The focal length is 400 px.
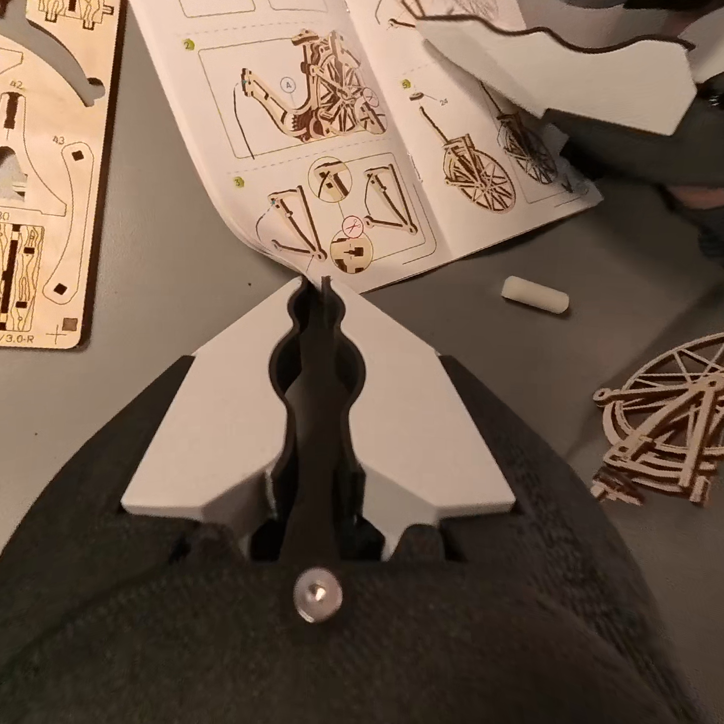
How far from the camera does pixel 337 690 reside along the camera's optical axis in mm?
46

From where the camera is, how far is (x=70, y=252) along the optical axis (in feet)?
0.401

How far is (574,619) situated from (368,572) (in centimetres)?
2.6

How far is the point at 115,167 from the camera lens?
12.9cm

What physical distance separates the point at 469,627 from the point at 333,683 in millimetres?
17

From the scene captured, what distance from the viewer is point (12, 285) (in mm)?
117

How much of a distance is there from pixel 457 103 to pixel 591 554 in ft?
0.595

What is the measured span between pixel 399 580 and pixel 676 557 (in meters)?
0.205

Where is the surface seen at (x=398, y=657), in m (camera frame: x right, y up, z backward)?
(0.003, -0.033, -0.049)

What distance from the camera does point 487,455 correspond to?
0.254 ft

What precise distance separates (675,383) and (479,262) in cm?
9.1

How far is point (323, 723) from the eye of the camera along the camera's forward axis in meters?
0.044

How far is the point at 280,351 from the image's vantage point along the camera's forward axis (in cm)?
9.6

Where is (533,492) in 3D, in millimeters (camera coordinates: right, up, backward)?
(28, -21, -73)

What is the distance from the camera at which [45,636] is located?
48mm

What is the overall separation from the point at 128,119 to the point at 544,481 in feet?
0.557

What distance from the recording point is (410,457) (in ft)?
0.248

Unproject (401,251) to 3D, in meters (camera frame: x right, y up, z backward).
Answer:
(0.015, 0.047, -0.164)
